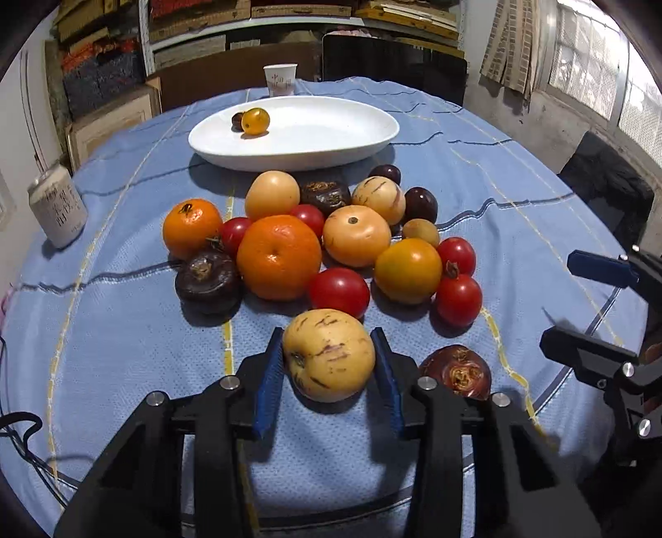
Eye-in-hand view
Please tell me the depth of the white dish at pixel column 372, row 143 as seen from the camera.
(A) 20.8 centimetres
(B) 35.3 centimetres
A
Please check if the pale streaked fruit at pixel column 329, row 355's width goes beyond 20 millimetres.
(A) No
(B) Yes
B
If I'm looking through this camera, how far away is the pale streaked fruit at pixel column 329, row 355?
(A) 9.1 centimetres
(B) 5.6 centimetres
A
